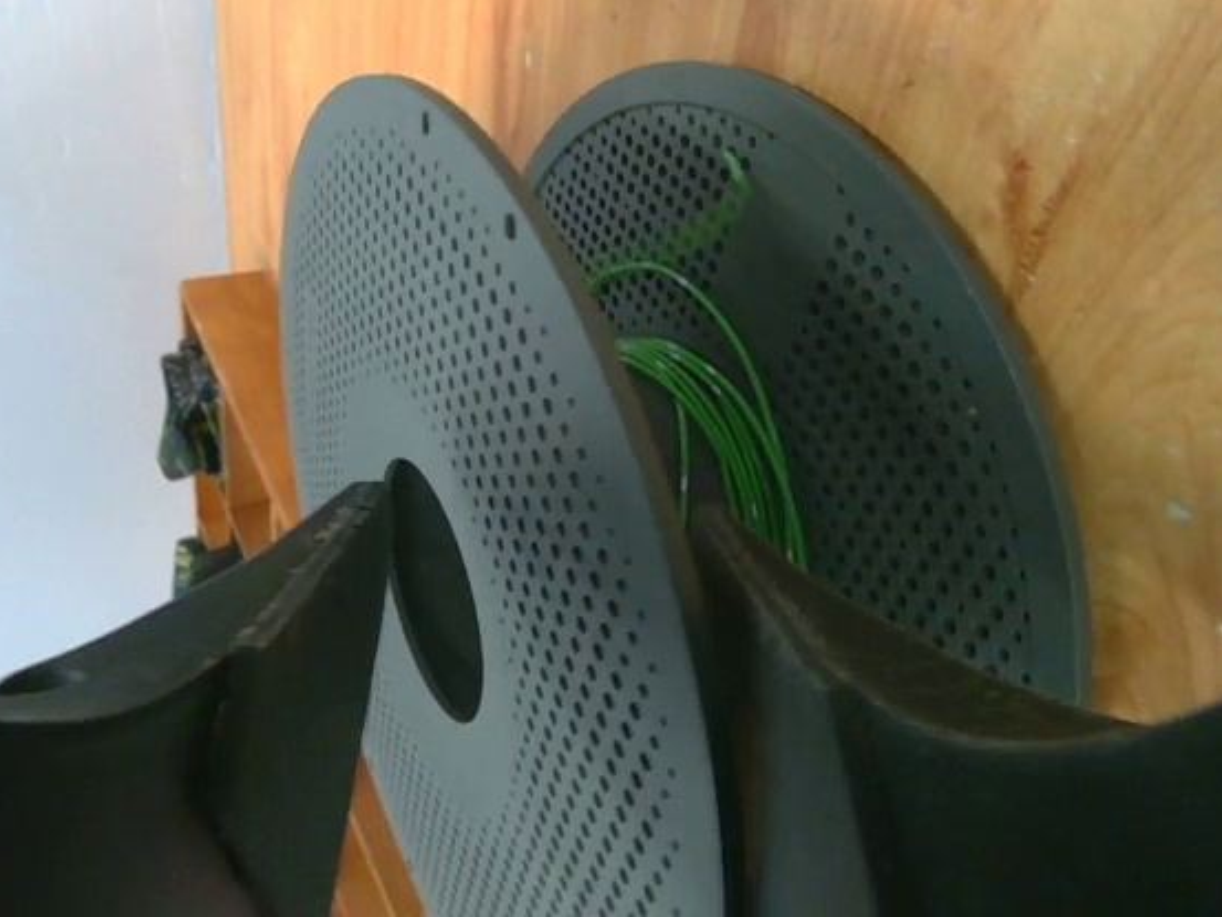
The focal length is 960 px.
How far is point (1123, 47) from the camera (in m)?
0.122
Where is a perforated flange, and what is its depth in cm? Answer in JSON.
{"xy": [840, 275], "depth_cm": 16.1}
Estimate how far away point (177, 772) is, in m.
0.061
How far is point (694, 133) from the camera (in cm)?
18.9
